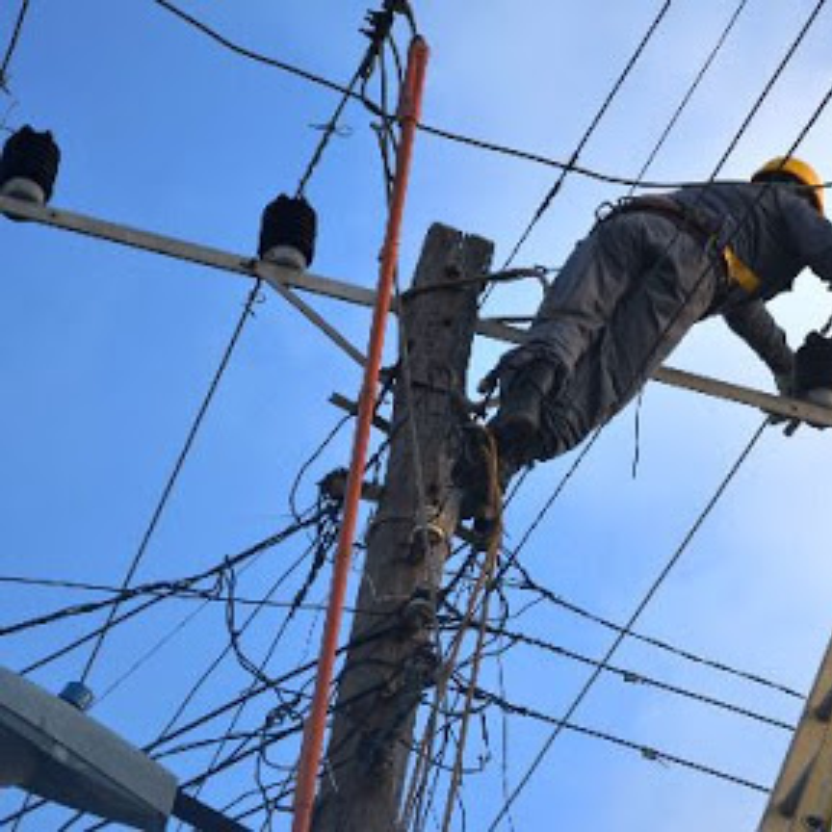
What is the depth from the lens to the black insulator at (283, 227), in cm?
1157.0
